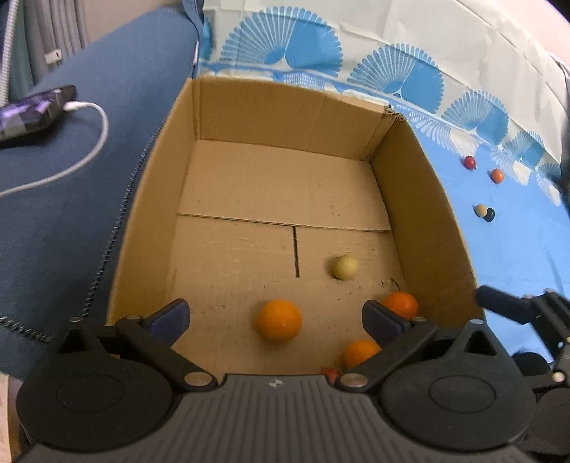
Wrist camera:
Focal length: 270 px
**Question:** If a cover slid in from the right edge of the image, would the pale yellow fruit at pixel (345, 266) be hidden after or before the red fruit at pixel (470, 163)?
**Answer:** after

**Question:** Suppose a depth sensor read the pale yellow fruit at pixel (345, 266) as exactly as far away as the red fruit at pixel (470, 163), and the reading for the red fruit at pixel (470, 163) was accurate. Was the reading for the pale yellow fruit at pixel (345, 266) too high or too low?
**Answer:** too high

**Question:** To put a marker next to the red fruit at pixel (470, 163) on the side farthest from the pale yellow fruit at pixel (345, 266), should it go on the right or left of the red fruit at pixel (470, 163) in the photo?
**Answer:** right

**Question:** If the image were displayed upside down on a monitor, which of the red fruit at pixel (470, 163) or the pale yellow fruit at pixel (345, 266) would a viewer see further up the screen?
**Answer:** the pale yellow fruit

**Question:** Which statement about distance from the camera is false: the pale yellow fruit at pixel (345, 266) is nearer or the red fruit at pixel (470, 163) is nearer?
**Answer:** the red fruit is nearer

